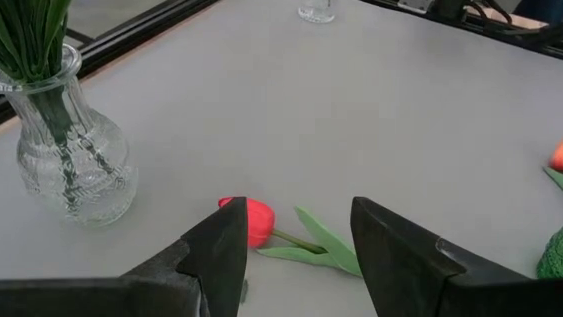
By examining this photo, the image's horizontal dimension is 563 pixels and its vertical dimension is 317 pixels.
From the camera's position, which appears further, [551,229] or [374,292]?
[551,229]

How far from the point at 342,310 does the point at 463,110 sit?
0.312 m

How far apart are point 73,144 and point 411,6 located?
1.927 feet

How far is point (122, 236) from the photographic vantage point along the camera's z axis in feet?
0.840

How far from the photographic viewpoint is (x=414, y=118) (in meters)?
0.397

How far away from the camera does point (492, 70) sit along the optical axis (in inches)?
19.50

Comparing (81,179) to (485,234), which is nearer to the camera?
(81,179)

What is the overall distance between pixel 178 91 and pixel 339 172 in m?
0.212

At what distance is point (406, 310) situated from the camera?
0.074 metres

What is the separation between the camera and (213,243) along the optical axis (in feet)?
0.233

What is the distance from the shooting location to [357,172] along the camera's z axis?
0.329 metres

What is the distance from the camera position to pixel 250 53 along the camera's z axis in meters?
0.455

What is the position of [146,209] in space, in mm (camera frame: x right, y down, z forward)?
(-116, 44, 274)

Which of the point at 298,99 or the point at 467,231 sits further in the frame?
the point at 298,99

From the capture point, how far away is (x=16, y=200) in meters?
0.265

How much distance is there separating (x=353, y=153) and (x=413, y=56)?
0.246 metres

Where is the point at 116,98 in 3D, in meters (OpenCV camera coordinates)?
(-0.189, -0.069, 0.363)

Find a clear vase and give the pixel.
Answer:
(73, 159)
